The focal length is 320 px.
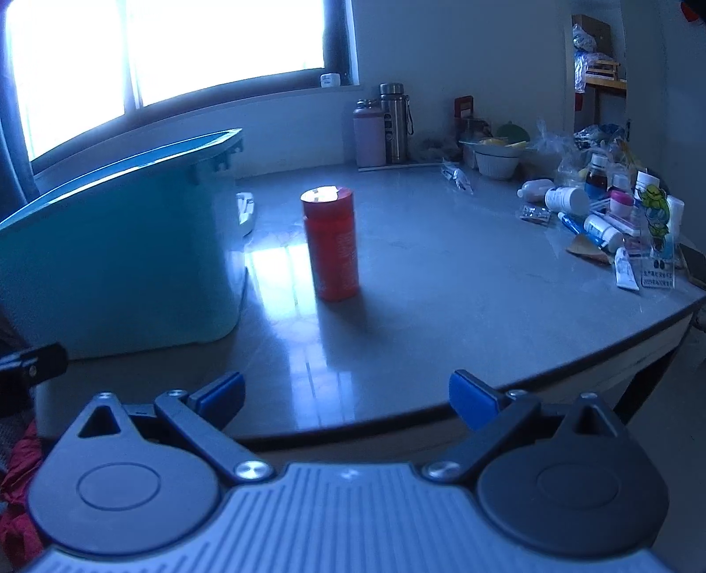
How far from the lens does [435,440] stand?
0.735 feet

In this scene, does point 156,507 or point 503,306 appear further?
point 503,306

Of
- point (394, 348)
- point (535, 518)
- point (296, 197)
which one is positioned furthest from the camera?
point (296, 197)

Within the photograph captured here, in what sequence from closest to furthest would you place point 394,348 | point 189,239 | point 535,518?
1. point 535,518
2. point 189,239
3. point 394,348

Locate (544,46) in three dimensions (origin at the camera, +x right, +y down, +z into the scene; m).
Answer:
(0.690, -0.874, 0.764)

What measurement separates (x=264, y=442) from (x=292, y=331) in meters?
0.119

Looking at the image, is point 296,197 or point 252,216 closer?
point 252,216

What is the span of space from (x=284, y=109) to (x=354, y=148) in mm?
241

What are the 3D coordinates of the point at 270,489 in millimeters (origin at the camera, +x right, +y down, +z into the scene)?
(-14, 34, 48)

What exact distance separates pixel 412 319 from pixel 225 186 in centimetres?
21.8

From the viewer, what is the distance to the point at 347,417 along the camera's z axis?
0.718 feet

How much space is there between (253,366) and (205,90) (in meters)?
1.015

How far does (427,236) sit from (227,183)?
0.280 metres

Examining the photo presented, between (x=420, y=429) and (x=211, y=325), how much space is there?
20.0cm

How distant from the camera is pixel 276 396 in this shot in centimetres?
24.0

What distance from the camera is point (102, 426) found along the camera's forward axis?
0.065 metres

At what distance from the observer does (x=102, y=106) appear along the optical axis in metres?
0.776

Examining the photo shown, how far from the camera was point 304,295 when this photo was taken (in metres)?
0.354

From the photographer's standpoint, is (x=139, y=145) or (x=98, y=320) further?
(x=139, y=145)

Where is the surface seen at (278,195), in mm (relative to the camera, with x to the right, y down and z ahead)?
(-158, -216, 703)

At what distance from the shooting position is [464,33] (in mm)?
737

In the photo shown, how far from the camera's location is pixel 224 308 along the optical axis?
285mm

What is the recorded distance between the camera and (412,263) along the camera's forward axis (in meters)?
0.397
